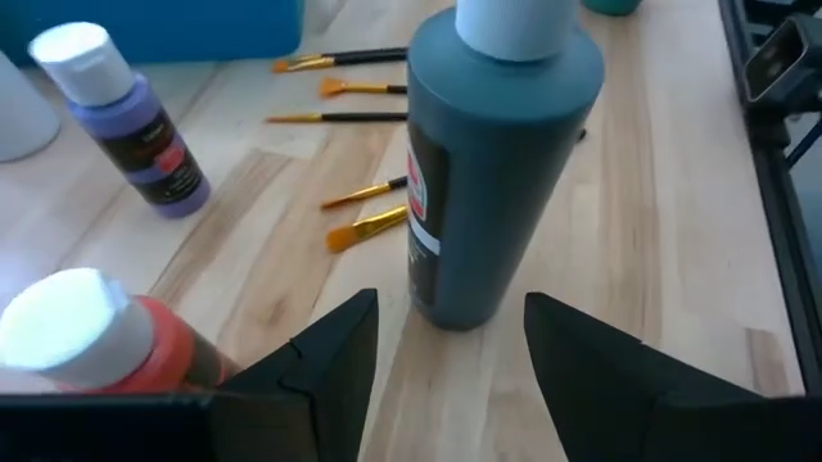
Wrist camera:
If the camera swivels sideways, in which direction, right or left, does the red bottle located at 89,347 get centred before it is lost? left
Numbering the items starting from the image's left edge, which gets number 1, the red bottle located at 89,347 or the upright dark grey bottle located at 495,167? the red bottle
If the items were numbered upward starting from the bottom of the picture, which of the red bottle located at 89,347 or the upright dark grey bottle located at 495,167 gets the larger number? the upright dark grey bottle
